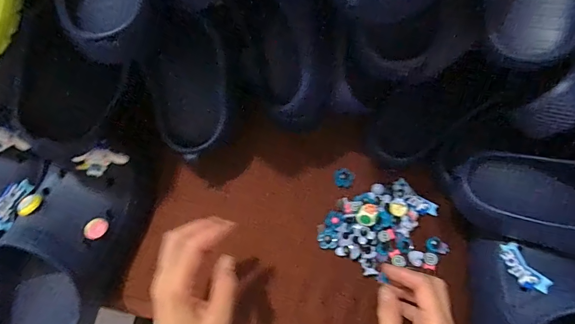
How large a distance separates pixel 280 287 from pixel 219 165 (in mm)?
176

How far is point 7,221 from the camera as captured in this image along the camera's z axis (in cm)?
41.9

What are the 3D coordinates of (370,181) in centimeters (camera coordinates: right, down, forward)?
(10.9, 2.7, 48.4)

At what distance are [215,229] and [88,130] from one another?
19.9cm

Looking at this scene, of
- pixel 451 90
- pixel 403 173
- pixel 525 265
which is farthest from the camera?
pixel 403 173

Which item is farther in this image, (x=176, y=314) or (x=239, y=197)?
(x=239, y=197)

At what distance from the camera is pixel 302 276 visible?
456mm

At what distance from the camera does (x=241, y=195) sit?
1.621ft

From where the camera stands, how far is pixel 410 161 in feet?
1.55

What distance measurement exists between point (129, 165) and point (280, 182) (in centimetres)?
19.0

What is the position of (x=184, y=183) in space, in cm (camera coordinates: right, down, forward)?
(-13.3, 2.8, 48.0)

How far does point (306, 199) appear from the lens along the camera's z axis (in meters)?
0.49

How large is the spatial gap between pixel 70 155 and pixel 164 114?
0.389 feet

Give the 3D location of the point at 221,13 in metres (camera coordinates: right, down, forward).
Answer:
(-0.070, -0.155, 0.397)

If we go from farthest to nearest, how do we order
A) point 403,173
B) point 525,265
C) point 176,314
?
1. point 403,173
2. point 525,265
3. point 176,314

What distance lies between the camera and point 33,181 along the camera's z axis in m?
0.45

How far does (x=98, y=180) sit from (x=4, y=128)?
0.14 m

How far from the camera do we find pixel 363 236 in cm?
45.0

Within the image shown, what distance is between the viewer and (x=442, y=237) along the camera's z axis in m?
0.48

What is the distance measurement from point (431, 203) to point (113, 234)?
0.39m

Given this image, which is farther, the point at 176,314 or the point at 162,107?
the point at 162,107

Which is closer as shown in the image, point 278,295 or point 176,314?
point 176,314

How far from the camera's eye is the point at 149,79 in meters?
0.42
